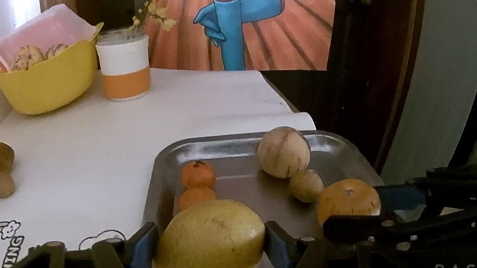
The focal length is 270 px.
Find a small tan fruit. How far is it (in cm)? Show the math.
Pixel: (306, 185)
Edges: (293, 196), (320, 177)
Apparent size = √((320 - 293)² + (196 - 177)²) = 33 px
Actual size ≈ 2.7 cm
Depth = focal length · actual size / apparent size = 270 · 2.7 / 33 = 22.1 cm
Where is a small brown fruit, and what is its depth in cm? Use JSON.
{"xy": [2, 185], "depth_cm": 21.9}
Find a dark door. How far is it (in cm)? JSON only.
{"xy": [384, 53], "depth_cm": 66.1}
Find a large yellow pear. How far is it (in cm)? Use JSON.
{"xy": [208, 248], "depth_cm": 11.9}
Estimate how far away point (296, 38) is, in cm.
73.6
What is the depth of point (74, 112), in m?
0.381
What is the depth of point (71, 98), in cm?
37.6
